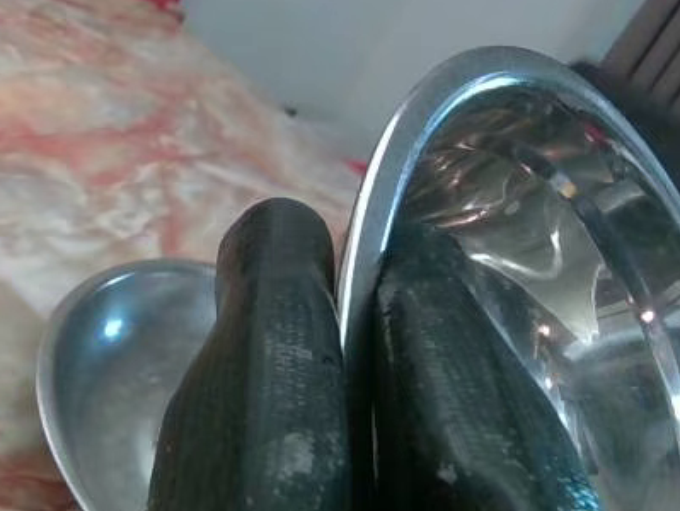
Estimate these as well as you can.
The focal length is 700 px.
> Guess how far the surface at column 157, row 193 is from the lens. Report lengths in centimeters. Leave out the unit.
46.4
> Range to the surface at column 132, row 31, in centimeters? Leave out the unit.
76.6
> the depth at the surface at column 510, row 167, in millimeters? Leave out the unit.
160
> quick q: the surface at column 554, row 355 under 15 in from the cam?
yes
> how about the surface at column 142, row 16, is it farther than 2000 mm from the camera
no
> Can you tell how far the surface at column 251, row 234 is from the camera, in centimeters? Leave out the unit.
8.7
